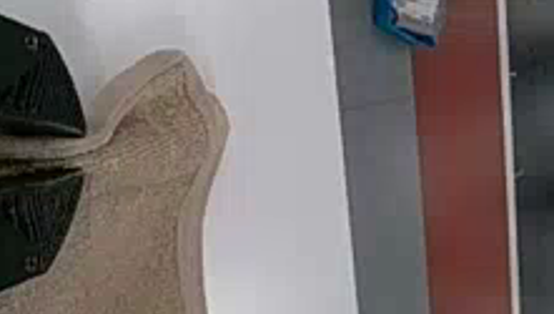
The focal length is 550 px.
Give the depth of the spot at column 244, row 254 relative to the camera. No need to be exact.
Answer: 0.3 meters
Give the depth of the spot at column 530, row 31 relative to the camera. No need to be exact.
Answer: 3.0 meters
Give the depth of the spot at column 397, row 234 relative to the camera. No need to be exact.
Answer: 2.0 meters
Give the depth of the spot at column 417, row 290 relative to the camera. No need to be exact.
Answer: 2.1 meters
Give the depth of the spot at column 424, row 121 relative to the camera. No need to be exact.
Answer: 2.2 meters
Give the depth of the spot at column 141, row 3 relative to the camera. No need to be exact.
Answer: 0.3 meters
